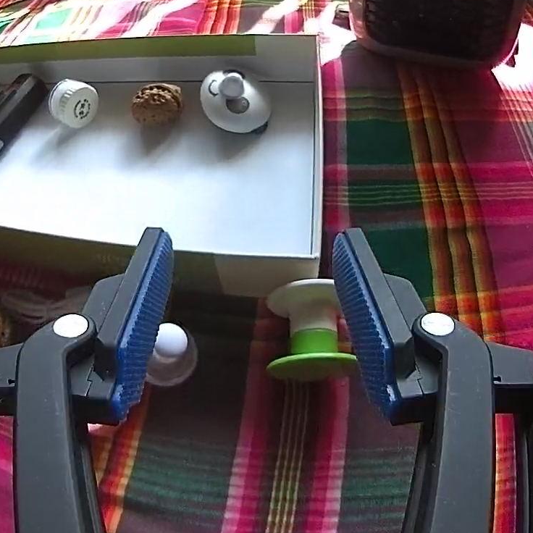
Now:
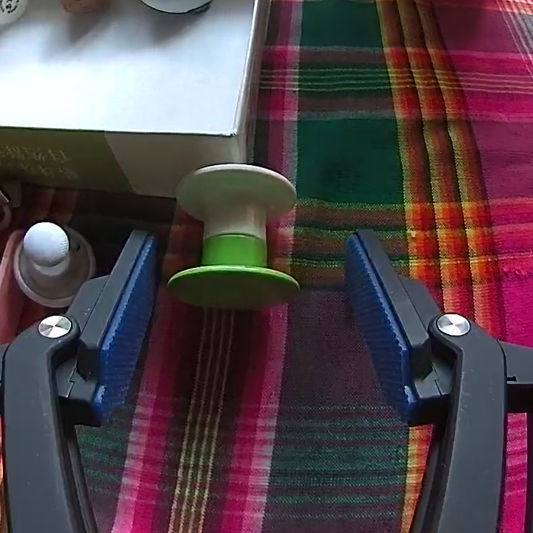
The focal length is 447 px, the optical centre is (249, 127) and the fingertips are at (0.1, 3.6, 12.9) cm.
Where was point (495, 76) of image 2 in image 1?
[505, 184]
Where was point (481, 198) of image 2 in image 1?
[492, 289]
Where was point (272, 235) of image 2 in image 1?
[339, 326]
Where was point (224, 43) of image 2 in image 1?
[285, 164]
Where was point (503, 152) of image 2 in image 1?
[510, 250]
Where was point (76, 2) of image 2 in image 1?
[150, 118]
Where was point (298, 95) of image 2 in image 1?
[348, 209]
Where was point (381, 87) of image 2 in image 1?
[414, 200]
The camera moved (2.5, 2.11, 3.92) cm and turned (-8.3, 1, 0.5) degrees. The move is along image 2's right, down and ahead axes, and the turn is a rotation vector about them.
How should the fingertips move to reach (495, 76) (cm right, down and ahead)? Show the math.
Same point in image 1: (505, 184)
Lens distortion: too large to triangulate
Depth by eye ≈ 17.1 cm
Right of the camera ≈ 10.7 cm
Down from the camera ≈ -2.2 cm
From the fingertips = (right, down, depth) − fingertips = (10.7, -2.2, 17.1) − (0.1, 3.6, 12.9) = (10.6, -5.8, 4.2) cm
If I closed now, would that point be between the fingertips? no
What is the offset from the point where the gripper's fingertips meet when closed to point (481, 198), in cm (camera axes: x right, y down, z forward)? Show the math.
Same point in image 1: (492, 289)
Lens distortion: too large to triangulate
Depth by eye ≈ 13.6 cm
Right of the camera ≈ 7.9 cm
Down from the camera ≈ 2.4 cm
From the fingertips = (right, down, depth) − fingertips = (7.9, 2.4, 13.6) − (0.1, 3.6, 12.9) = (7.8, -1.2, 0.7) cm
If I closed now, would that point be between the fingertips? no
